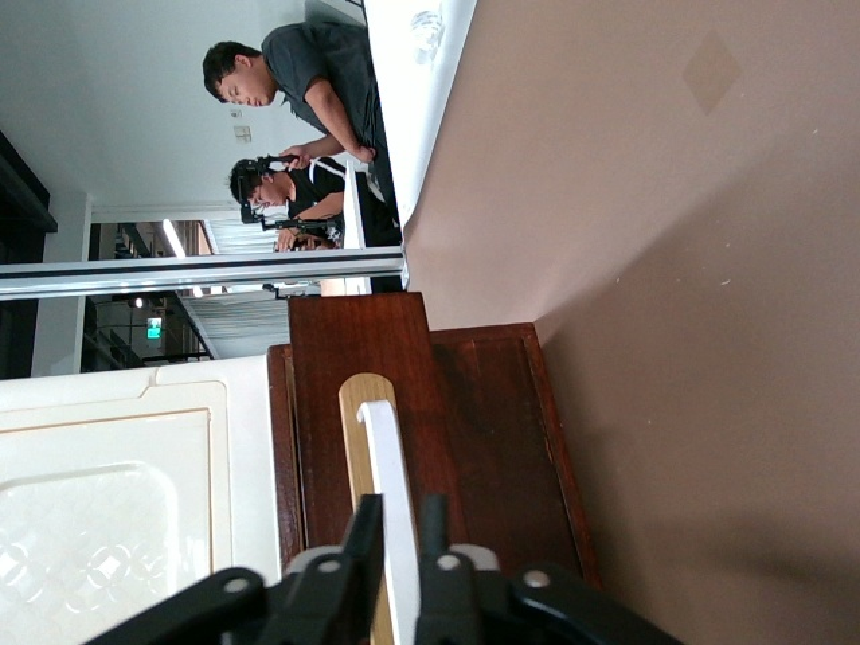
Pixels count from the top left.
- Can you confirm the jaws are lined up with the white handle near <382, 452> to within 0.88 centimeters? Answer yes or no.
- no
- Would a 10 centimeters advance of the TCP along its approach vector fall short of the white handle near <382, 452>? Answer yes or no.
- no
